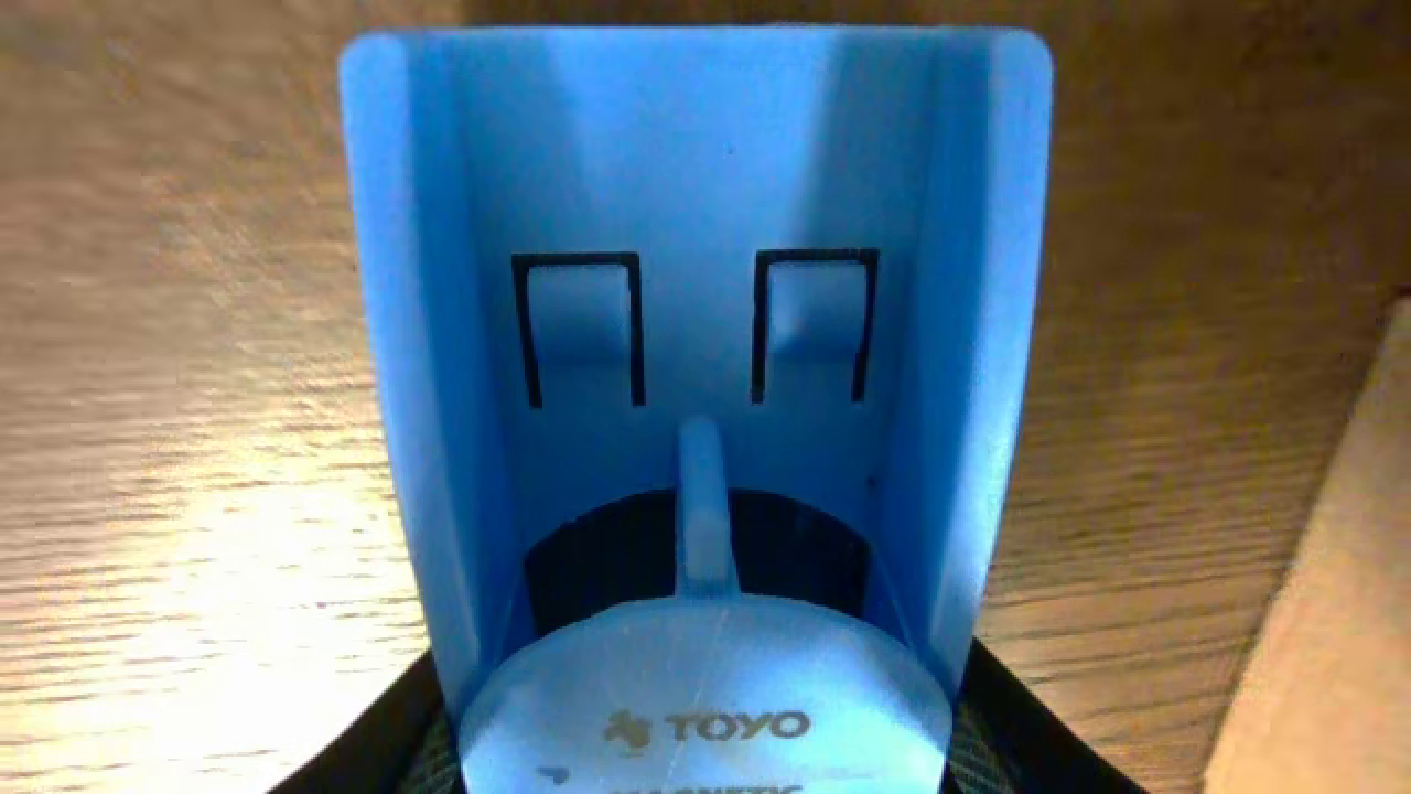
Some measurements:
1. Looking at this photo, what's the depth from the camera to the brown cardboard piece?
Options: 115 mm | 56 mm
115 mm
